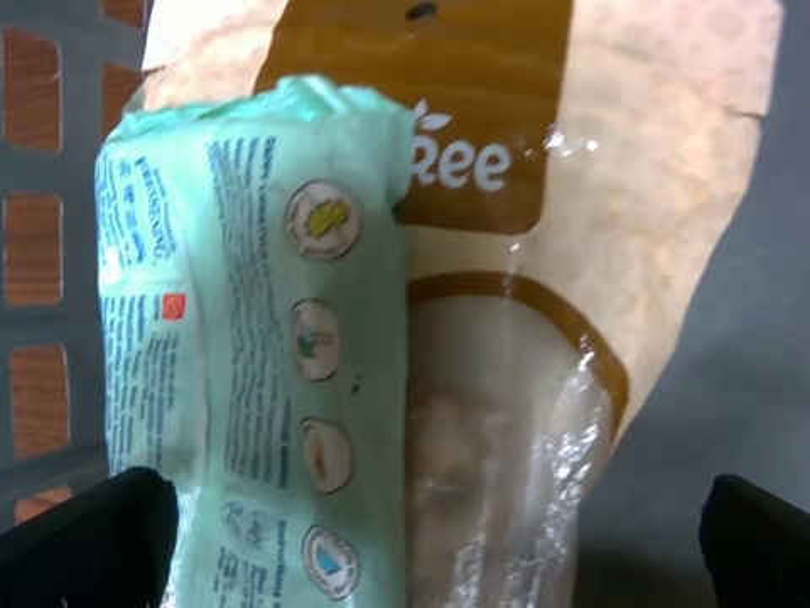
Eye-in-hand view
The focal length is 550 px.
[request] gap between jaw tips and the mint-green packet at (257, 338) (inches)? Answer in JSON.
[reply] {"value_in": 1.6}
